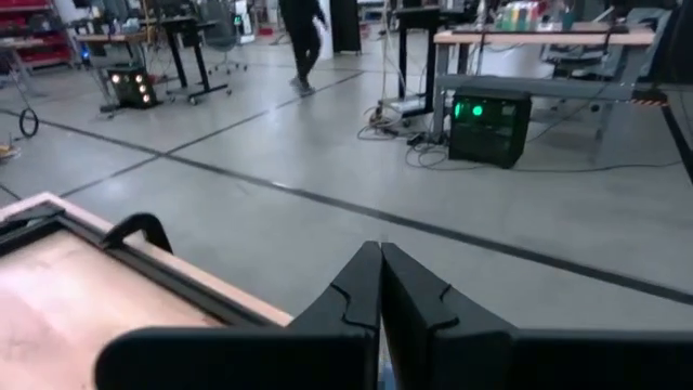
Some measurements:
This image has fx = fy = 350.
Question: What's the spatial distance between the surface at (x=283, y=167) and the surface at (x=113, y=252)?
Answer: about 2.29m

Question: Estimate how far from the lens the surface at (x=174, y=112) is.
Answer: about 4.16m

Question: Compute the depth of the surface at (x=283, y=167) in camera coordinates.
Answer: about 2.74m

